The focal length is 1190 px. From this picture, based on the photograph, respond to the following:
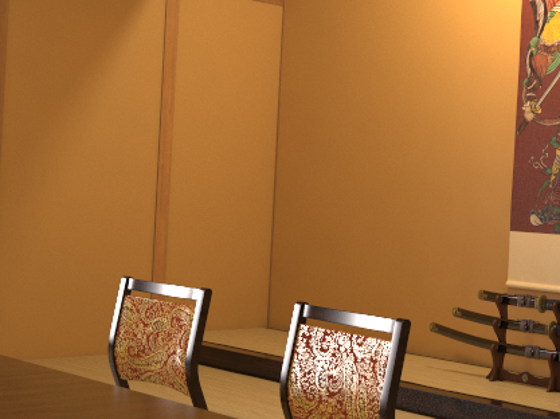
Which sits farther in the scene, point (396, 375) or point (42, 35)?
point (42, 35)

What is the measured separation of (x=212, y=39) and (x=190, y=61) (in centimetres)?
20

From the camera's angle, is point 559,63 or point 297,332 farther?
point 559,63

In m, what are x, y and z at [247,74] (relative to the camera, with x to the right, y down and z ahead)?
(-0.18, -0.76, 6.65)

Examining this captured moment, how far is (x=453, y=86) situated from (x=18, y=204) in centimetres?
219

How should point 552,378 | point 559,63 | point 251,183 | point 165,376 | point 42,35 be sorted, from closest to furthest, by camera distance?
point 165,376, point 552,378, point 559,63, point 42,35, point 251,183

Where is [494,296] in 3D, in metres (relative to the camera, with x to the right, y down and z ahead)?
(0.95, 0.38, 5.26)

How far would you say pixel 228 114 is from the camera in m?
6.57

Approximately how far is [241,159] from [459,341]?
1662mm

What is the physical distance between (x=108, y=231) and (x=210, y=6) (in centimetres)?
137

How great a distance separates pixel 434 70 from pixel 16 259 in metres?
2.25

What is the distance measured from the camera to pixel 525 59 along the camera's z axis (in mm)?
5534

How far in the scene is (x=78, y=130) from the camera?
5.92 meters

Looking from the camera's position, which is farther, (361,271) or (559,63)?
(361,271)

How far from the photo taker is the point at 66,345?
593 cm

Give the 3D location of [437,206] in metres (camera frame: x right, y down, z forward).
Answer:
(0.78, -0.02, 5.92)

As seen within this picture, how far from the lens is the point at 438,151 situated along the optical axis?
592 cm

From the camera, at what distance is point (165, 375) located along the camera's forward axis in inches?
159

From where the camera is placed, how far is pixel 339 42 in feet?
21.2

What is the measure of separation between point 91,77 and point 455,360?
7.49ft

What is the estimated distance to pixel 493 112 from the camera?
18.6 feet

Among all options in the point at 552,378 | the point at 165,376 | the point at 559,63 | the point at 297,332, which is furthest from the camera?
the point at 559,63

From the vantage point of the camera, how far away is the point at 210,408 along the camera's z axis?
4.74 m
